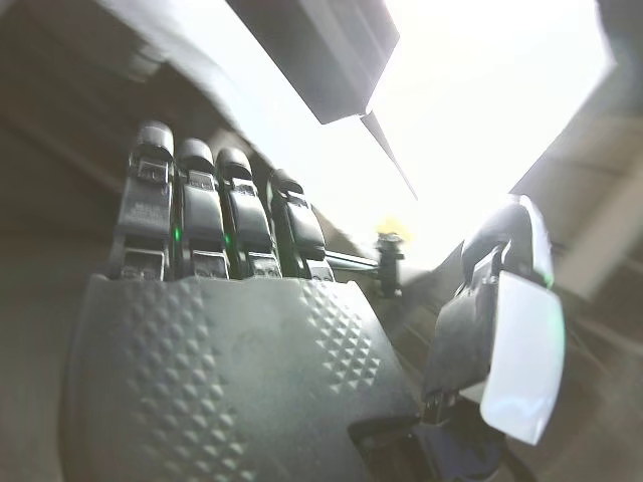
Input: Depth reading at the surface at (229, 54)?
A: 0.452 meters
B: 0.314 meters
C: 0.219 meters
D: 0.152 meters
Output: A
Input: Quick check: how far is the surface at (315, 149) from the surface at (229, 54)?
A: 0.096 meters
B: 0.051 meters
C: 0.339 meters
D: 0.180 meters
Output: D
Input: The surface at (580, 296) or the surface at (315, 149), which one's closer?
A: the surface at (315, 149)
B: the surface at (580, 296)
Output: A
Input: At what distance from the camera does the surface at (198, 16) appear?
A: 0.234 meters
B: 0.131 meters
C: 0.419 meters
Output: C
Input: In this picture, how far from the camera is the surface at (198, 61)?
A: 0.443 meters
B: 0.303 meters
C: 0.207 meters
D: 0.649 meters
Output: A
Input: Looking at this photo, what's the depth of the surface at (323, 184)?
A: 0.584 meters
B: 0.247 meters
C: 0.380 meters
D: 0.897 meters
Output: A
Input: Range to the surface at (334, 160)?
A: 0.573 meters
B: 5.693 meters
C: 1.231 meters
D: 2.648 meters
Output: A
